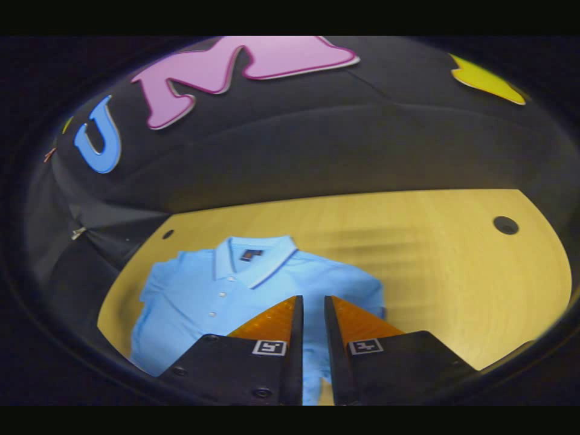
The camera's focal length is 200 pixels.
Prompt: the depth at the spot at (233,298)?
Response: Around 11.3 inches

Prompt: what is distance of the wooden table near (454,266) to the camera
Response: Around 8.1 inches

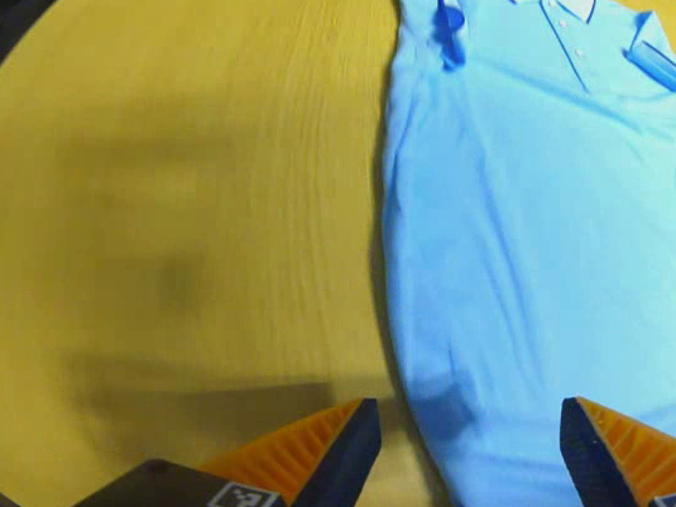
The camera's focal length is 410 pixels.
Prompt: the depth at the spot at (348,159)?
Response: Around 8.7 inches

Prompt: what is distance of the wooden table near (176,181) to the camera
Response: Around 8.4 inches

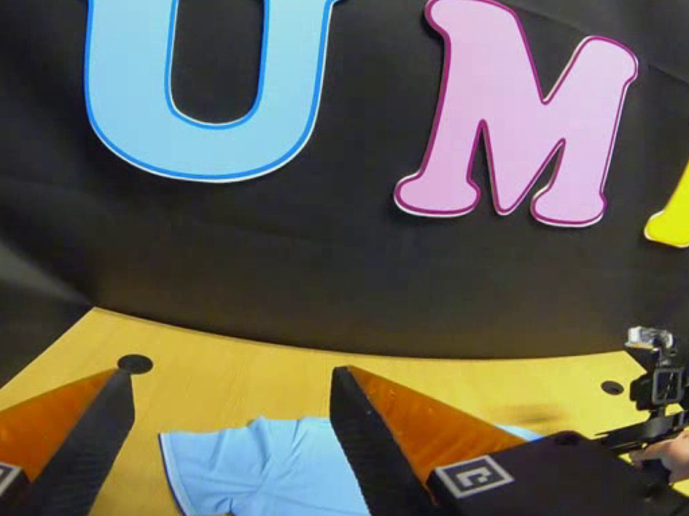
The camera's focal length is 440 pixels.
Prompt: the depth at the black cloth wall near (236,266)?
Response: Around 22.7 inches

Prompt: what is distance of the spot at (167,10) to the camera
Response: Around 14.1 inches

